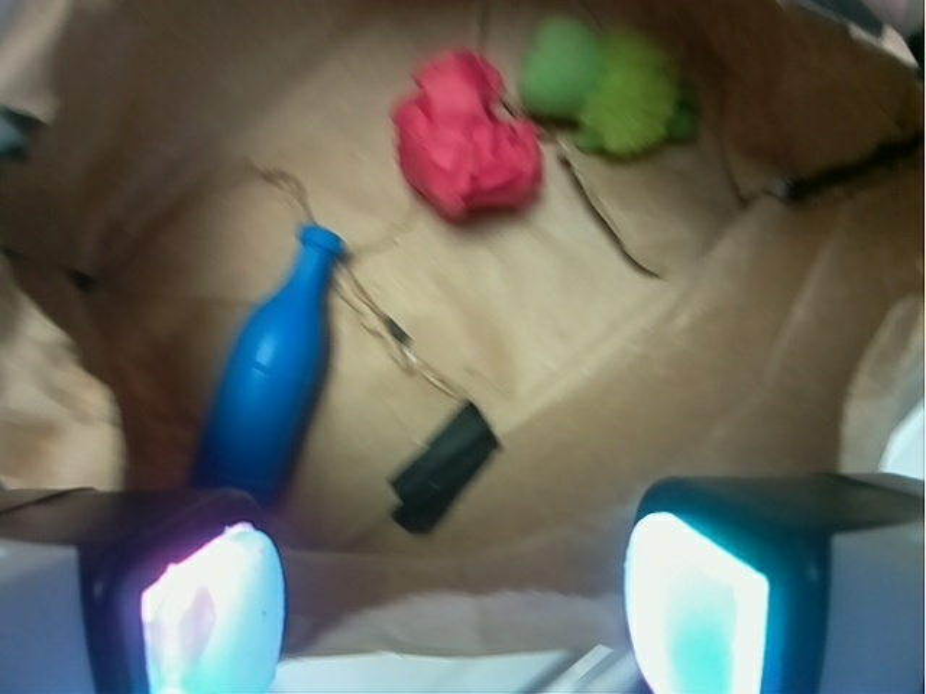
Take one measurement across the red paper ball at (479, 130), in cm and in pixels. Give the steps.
Real size ≈ 5.0 cm
Edge pixels: (396, 150), (526, 120)
Size in pixels = sqrt((526 - 396)^2 + (150 - 120)^2) = 133 px
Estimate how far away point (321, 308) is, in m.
0.186
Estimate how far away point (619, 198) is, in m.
0.196
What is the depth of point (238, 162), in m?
0.198
